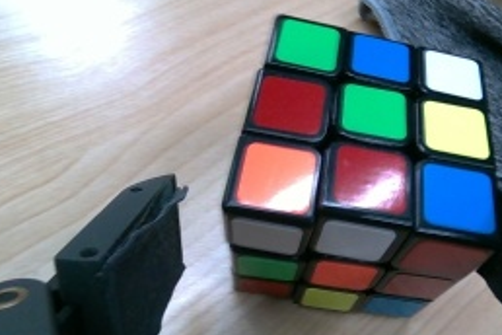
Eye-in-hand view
Question: The scrambled puzzle cube: how wide in mm? No need to be exact.
Answer: 49

